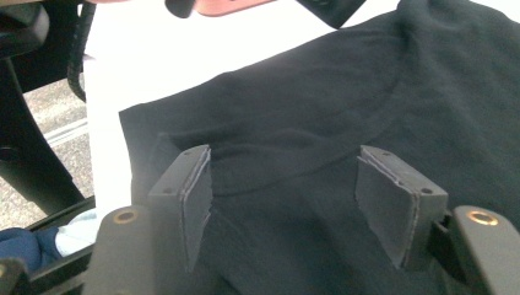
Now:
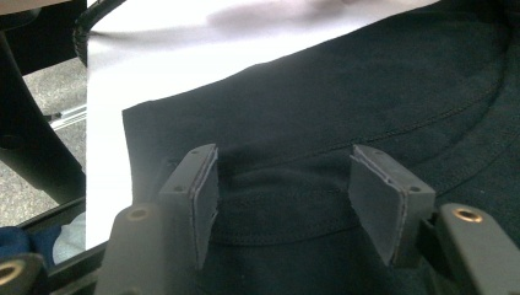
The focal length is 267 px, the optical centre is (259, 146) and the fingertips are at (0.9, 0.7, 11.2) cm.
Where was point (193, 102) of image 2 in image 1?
[181, 103]
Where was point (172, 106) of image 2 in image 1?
[163, 107]
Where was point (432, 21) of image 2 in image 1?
[357, 35]
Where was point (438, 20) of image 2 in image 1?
[361, 34]
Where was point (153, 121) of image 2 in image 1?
[148, 121]
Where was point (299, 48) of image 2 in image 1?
[258, 60]
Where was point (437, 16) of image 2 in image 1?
[361, 32]
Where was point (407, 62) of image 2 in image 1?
[337, 66]
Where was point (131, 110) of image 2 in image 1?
[126, 111]
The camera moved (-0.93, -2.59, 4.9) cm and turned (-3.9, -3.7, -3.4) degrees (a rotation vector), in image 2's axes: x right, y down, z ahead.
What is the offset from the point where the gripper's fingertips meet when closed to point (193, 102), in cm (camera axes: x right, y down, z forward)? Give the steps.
Match in image 1: (181, 103)
Lens distortion: small
Corrected for the turn = (181, 103) rotated by (3.9, 3.7, 3.4) degrees = (202, 81)
Shift in y = 81 - 102 = -21 px
Pixels from centre = 81 - 146 = -65 px
Depth = (focal length * move down - pixels from centre * move ahead) / shift = (267 * (-2.59) - (-65) * 4.9) / (-21) = (-691.53 - (-318.5)) / (-21) = -373.03 / (-21) = 17.8 cm
Right of the camera = (x - centre x) * depth / focal length = (193 - 259) * 17.8 / 267 = -4.4 cm
Down from the camera = (y - centre y) * depth / focal length = (102 - 146) * 17.8 / 267 = -2.9 cm
Offset = (right, down, depth) - fingertips = (-4.4, -2.9, 17.8) - (0.9, 0.7, 11.2) = (-5.3, -3.6, 6.6) cm
Would closing now pinch that exact spot? no
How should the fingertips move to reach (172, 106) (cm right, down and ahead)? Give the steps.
Match in image 1: (163, 107)
Lens distortion: small
Corrected for the turn = (163, 107) rotated by (3.9, 3.7, 3.4) degrees = (184, 84)
Shift in y = 84 - 106 = -22 px
Pixels from centre = 84 - 146 = -62 px
Depth = (focal length * move down - pixels from centre * move ahead) / shift = (267 * (-2.59) - (-62) * 4.9) / (-22) = (-691.53 - (-303.8)) / (-22) = -387.73 / (-22) = 17.6 cm
Right of the camera = (x - centre x) * depth / focal length = (172 - 259) * 17.6 / 267 = -5.7 cm
Down from the camera = (y - centre y) * depth / focal length = (106 - 146) * 17.6 / 267 = -2.6 cm
Offset = (right, down, depth) - fingertips = (-5.7, -2.6, 17.6) - (0.9, 0.7, 11.2) = (-6.6, -3.3, 6.4) cm
Would closing now pinch that exact spot? no
